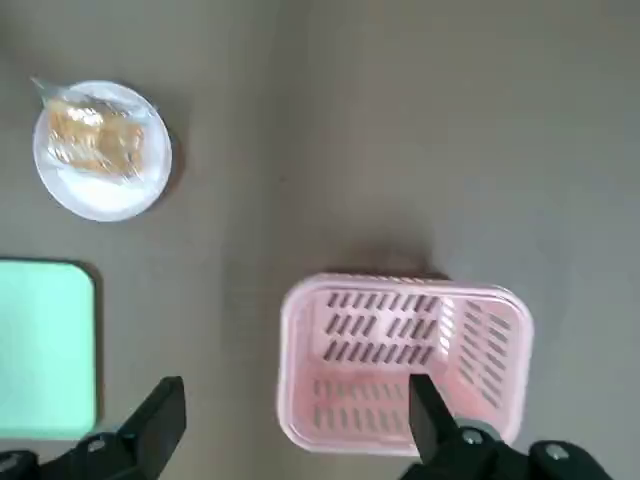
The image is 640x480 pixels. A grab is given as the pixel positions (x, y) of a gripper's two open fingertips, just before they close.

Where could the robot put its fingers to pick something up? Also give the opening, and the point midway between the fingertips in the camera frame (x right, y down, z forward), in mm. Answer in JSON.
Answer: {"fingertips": [[399, 303], [406, 261]], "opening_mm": 51, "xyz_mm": [96, 48, 455]}

